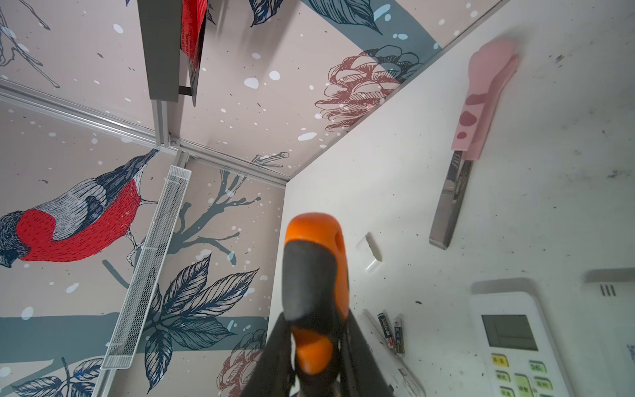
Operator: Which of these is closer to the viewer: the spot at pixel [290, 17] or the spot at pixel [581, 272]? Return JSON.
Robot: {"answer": "spot at pixel [581, 272]"}
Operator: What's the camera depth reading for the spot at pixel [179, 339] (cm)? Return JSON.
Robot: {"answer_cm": 61.6}
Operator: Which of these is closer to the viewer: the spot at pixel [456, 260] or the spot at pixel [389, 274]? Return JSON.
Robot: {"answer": "spot at pixel [456, 260]"}
